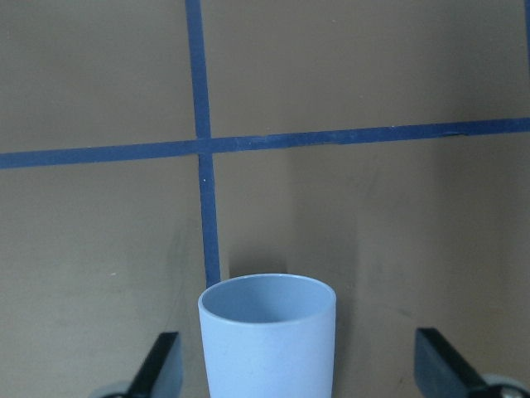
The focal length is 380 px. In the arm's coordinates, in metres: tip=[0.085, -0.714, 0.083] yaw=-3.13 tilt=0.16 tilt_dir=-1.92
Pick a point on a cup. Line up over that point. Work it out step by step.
Cup: pixel (252, 352)
Where the gripper would land: (290, 325)
Error right in the picture ≈ -0.017 m
Error up in the picture ≈ -0.013 m
Picture right, in the arm's axes = (cos(yaw), sin(yaw)) = (cos(-3.13), sin(-3.13)) = (-1.000, -0.012)
Picture up, in the arm's axes = (-sin(yaw), cos(yaw)) = (0.012, -1.000)
Move = error right * picture right + error up * picture up = -0.017 * (-1.000, -0.012) + (-0.013) * (0.012, -1.000) = (0.017, 0.013) m
Target = tip + move = (0.085, -0.714) + (0.017, 0.013) = (0.102, -0.701) m
Length of the move = sqrt(0.017^2 + 0.013^2) = 0.021 m
Already lined up (within 0.02 m)? 0.021 >= 0.02, so no
